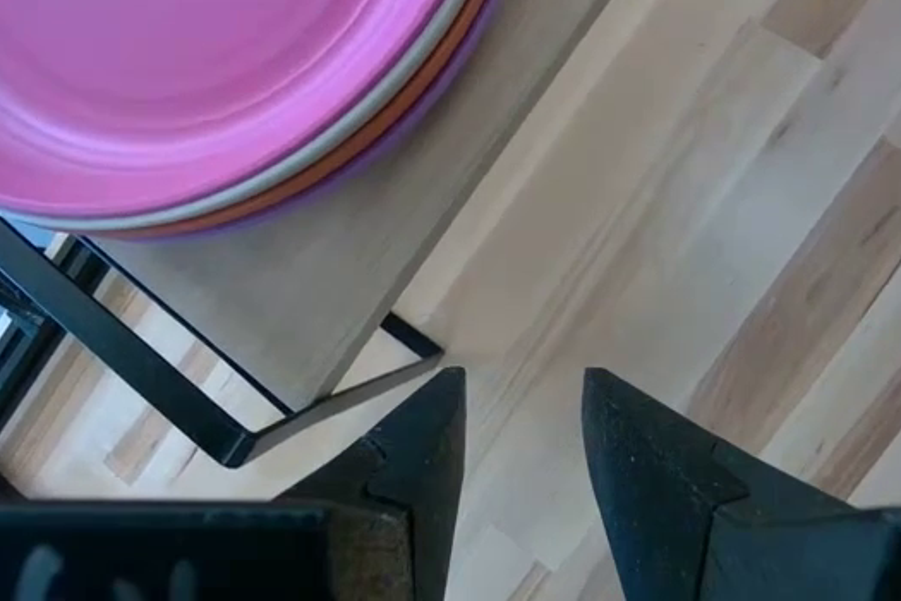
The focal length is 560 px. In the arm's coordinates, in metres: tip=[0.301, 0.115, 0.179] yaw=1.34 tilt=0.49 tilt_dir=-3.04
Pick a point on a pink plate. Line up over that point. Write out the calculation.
Pink plate: pixel (124, 93)
Going straight down, the gripper lands at: (564, 372)
Offset right in the picture ≈ -0.104 m
Offset up in the picture ≈ 0.074 m
Picture right, in the arm's axes = (cos(yaw), sin(yaw)) = (cos(1.34), sin(1.34)) = (0.229, 0.973)
Picture up, in the arm's axes = (-sin(yaw), cos(yaw)) = (-0.973, 0.229)
Move = offset right × picture right + offset up × picture up = -0.104 × (0.229, 0.973) + 0.074 × (-0.973, 0.229) = (-0.096, -0.084) m
New position = tip + move = (0.301, 0.115) + (-0.096, -0.084) = (0.205, 0.031) m
Distance to move = √((-0.096)² + (-0.084)²) = 0.128 m
Already lined up (within 0.02 m)? 0.128 ≥ 0.02, so no
